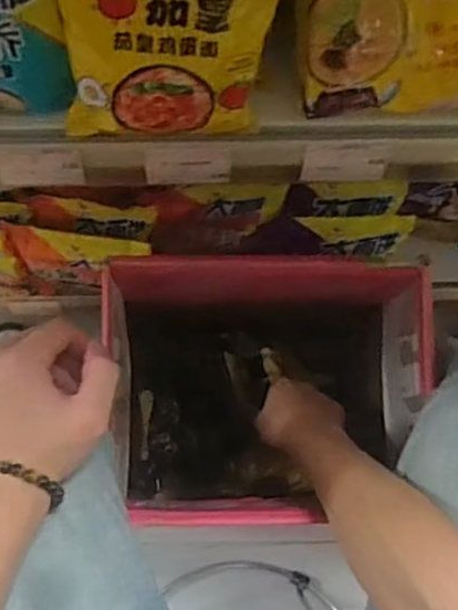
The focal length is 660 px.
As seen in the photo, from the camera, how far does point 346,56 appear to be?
49.6 centimetres

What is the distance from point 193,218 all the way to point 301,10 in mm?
329

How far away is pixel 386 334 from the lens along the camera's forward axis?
2.357ft

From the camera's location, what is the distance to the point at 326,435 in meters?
0.581

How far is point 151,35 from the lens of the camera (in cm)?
44.0

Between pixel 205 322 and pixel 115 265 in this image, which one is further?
pixel 205 322

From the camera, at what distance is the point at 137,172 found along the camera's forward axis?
0.561 meters

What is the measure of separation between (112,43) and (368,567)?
0.386m

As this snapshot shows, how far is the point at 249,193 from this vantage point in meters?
0.761

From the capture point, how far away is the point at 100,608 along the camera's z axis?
16.18 inches

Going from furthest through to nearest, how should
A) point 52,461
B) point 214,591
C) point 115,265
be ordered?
1. point 214,591
2. point 115,265
3. point 52,461

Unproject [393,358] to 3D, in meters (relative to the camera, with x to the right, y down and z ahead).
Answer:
(0.172, 0.057, 0.695)

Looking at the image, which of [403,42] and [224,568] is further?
[224,568]

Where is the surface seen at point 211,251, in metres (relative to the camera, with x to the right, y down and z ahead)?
(-0.022, -0.065, 0.821)

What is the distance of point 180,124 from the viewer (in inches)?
19.64

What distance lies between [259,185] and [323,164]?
20.4 cm

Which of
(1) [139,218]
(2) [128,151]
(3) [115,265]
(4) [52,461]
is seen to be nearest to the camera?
(4) [52,461]

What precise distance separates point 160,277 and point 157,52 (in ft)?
0.890

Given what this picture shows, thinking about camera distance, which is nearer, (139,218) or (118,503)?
(118,503)

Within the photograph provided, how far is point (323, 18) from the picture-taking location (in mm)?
482

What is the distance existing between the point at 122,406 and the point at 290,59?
1.139ft

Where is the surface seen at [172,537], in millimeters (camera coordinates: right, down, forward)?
(-81, 332, 911)

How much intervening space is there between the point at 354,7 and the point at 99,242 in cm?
36.8
